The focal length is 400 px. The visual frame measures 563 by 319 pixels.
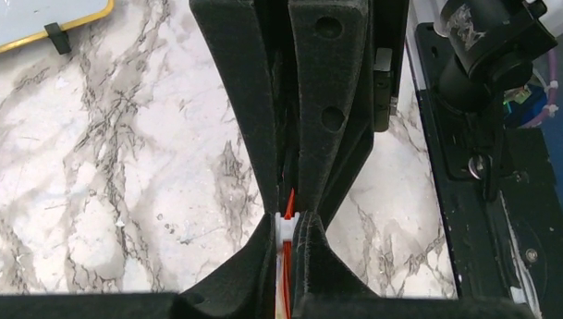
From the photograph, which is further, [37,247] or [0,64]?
[0,64]

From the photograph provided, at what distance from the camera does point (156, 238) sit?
14.98 inches

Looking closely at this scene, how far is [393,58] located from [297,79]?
4.4 centimetres

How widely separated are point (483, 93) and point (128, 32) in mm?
397

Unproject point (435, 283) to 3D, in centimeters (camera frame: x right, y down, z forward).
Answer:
(14.4, 11.5, 35.8)

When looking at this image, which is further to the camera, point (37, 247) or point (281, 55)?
point (37, 247)

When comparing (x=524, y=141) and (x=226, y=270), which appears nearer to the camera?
(x=226, y=270)

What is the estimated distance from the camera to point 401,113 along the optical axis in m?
0.432

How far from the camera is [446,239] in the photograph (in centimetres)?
37.4

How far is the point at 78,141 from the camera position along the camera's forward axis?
16.65 inches

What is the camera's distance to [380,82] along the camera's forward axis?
0.522 ft

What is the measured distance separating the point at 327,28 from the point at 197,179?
0.310 metres

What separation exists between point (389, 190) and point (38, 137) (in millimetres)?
362

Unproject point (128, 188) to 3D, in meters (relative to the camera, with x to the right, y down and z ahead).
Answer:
(-0.148, 0.028, 0.401)

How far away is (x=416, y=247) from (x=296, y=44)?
30.5cm

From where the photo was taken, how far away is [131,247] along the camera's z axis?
377 mm

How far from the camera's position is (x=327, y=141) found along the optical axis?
0.140 m

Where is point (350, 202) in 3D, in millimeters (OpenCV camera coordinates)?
(69, 42, 392)

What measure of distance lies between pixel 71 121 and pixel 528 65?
437mm

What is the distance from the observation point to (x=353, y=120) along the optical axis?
0.172m

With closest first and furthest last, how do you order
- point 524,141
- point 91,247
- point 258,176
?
point 258,176
point 91,247
point 524,141

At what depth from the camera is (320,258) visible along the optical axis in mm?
98

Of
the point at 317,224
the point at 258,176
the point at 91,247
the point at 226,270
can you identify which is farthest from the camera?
the point at 91,247
